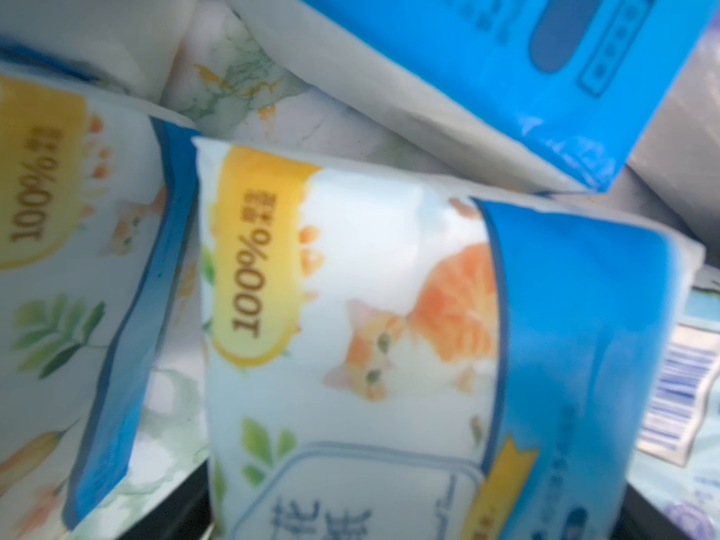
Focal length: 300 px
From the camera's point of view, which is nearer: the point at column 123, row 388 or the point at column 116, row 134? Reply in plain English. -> The point at column 116, row 134 is nearer.
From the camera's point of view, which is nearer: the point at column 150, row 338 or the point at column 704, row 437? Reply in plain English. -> The point at column 704, row 437 is nearer.
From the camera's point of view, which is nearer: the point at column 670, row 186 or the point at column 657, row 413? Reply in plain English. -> The point at column 657, row 413 is nearer.
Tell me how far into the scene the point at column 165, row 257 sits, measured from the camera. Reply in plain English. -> That's 105mm.
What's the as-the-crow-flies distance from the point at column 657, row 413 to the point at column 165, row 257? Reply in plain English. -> About 145mm.
